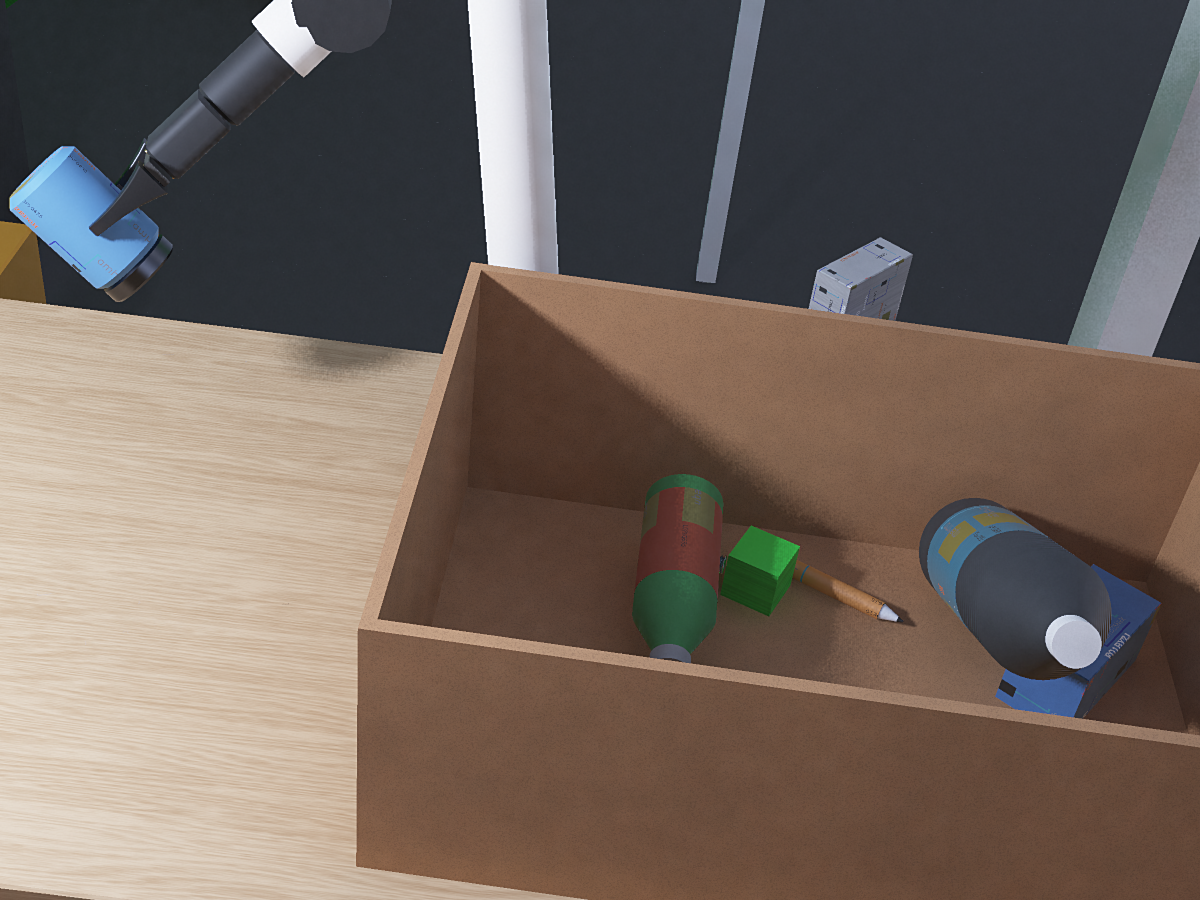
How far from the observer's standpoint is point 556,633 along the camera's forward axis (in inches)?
46.40

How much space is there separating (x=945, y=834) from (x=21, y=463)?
2.637 feet

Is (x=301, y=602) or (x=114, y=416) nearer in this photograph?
(x=301, y=602)

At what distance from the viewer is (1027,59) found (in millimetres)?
4402

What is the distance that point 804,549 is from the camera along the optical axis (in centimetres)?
128.5

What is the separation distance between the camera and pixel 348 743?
3.535 ft

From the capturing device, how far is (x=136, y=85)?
146.10 inches

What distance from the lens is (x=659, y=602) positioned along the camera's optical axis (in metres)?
1.107

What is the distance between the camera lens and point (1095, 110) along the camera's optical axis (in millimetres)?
4175

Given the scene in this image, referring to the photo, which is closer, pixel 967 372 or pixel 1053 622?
pixel 1053 622

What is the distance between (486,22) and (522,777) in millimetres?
526

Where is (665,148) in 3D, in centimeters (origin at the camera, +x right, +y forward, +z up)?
(16.0, 373.9, 73.6)

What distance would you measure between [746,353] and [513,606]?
0.268 m

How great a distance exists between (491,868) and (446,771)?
0.312ft

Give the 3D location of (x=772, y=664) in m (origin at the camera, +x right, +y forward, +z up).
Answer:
(0.133, 1.177, -0.165)

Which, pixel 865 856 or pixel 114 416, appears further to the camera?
pixel 114 416

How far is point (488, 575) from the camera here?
1.221m

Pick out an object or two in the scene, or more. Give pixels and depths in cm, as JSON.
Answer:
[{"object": "bottle", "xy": [1016, 589], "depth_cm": 99.3}, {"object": "cube", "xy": [759, 570], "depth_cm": 119.7}]
